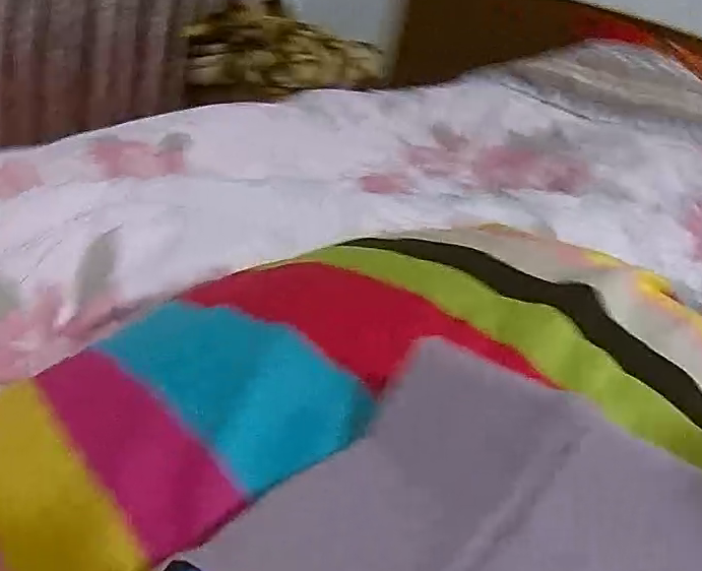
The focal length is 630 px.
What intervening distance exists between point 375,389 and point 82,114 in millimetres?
1614

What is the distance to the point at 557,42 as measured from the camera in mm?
1494

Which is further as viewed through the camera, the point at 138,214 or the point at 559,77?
the point at 559,77

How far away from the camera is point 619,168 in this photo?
0.99 meters

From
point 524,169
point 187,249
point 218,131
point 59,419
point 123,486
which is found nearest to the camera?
point 123,486

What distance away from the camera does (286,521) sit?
0.572ft

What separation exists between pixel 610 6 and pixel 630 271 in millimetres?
1354

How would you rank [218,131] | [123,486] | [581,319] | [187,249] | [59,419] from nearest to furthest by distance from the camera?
[123,486], [59,419], [581,319], [187,249], [218,131]

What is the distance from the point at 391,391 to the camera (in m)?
0.21

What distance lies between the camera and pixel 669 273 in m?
0.80

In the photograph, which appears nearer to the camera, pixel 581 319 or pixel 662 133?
pixel 581 319

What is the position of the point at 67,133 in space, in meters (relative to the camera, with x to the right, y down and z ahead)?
(-0.776, -0.430, 1.549)

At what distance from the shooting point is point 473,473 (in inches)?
6.99

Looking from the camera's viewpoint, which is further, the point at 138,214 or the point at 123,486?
the point at 138,214

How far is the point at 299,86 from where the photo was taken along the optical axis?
1592mm

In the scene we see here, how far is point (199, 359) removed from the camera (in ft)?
0.88

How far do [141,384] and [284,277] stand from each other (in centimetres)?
11.0

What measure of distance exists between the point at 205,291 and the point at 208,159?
0.53 m

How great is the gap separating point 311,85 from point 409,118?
50.3 cm

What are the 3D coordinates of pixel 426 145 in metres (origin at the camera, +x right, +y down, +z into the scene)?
(0.136, -0.269, 1.176)

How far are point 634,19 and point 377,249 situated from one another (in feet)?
4.47

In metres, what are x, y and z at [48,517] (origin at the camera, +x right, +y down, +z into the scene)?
(-0.109, 0.074, 0.190)

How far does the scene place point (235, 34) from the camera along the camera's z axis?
1682 mm
